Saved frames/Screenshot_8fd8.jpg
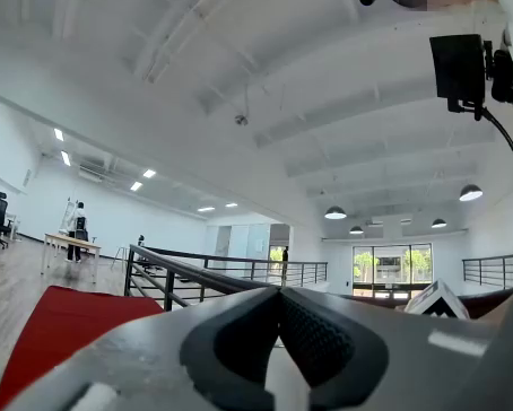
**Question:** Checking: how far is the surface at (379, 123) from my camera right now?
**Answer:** 2.49 m

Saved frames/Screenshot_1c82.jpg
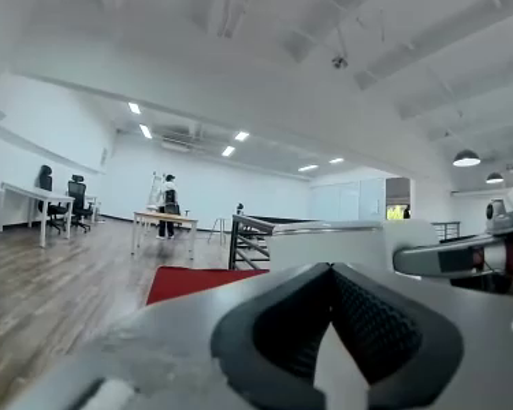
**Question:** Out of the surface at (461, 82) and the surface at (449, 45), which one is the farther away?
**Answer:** The surface at (461, 82)

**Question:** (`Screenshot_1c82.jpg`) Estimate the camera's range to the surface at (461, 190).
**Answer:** 3.86 m

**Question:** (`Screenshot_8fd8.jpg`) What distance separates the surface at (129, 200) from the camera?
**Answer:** 5.14 m

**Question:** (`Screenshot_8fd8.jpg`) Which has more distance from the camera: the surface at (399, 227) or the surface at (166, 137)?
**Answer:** The surface at (399, 227)

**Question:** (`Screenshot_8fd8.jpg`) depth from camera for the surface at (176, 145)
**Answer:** 2.42 m

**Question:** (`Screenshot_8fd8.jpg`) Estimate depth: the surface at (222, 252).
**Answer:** 5.97 m

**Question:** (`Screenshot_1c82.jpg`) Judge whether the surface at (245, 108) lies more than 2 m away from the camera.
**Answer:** Yep

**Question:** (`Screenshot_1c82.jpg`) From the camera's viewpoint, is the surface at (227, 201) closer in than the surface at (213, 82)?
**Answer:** Nope

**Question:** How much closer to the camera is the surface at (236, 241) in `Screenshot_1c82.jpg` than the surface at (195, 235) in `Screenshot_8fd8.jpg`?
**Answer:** 3.92 m

